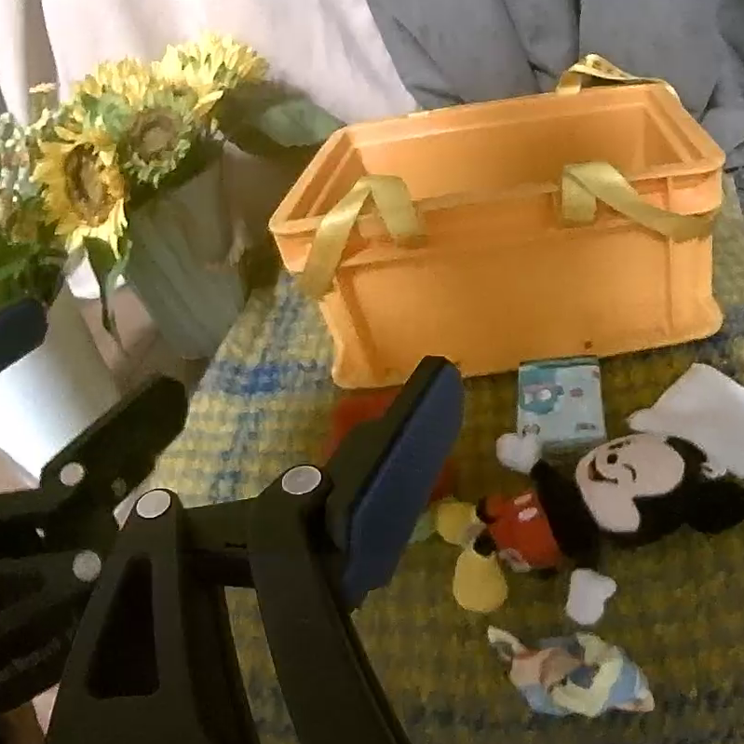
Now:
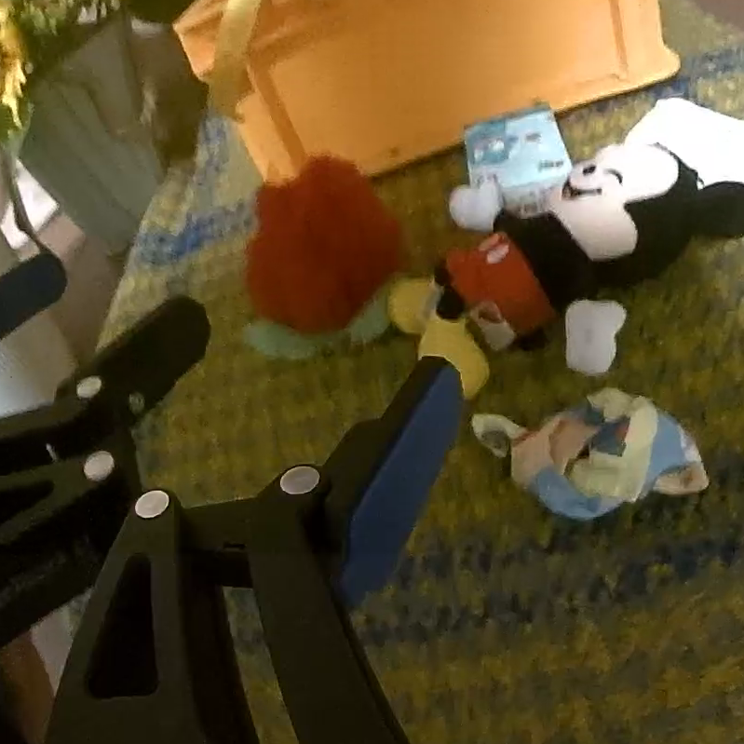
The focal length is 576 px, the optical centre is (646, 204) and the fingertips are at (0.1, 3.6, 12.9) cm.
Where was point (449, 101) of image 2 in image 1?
[510, 333]
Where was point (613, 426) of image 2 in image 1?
[588, 668]
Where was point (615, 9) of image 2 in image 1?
[668, 276]
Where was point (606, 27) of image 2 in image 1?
[658, 290]
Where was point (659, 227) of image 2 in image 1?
[660, 514]
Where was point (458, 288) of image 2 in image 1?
[492, 533]
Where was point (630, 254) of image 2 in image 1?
[633, 532]
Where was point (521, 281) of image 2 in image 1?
[543, 538]
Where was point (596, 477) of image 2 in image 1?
[568, 698]
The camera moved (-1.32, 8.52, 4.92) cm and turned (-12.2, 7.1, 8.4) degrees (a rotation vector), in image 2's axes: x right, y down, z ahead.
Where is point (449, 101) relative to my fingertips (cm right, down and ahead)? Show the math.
In image 1: (510, 333)
Lens distortion: too large to triangulate
Depth ≈ 32.9 cm
Right of the camera ≈ -11.9 cm
Down from the camera ≈ -6.2 cm
From the fingertips = (right, down, depth) - fingertips = (-11.9, -6.2, 32.9) - (0.1, 3.6, 12.9) = (-12.0, -9.8, 20.0) cm
Between the fingers? no
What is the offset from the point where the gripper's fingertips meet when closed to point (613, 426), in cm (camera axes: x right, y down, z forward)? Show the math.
In image 1: (588, 668)
Lens distortion: too large to triangulate
Depth ≈ 15.9 cm
Right of the camera ≈ -0.9 cm
Down from the camera ≈ 6.5 cm
From the fingertips = (right, down, depth) - fingertips = (-0.9, 6.5, 15.9) - (0.1, 3.6, 12.9) = (-1.0, 2.9, 3.0) cm
Between the fingers? no
